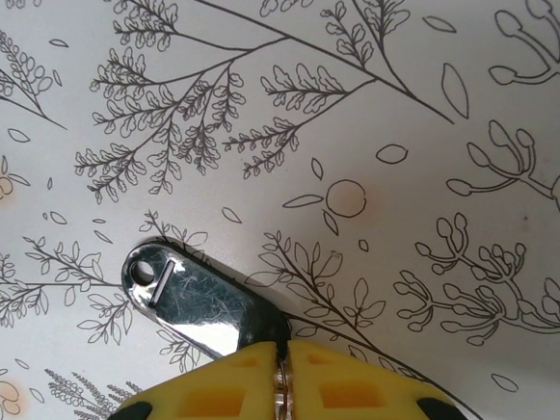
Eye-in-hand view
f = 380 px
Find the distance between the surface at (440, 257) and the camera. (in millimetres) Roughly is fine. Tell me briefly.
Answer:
It's roughly 85 mm from the lens.
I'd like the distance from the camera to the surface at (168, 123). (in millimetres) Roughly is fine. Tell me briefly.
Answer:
About 90 mm from the camera.
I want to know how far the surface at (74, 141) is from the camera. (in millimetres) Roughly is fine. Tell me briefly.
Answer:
The depth is 96 mm.
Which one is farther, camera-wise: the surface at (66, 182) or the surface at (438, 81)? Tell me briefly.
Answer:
It would be the surface at (66, 182).
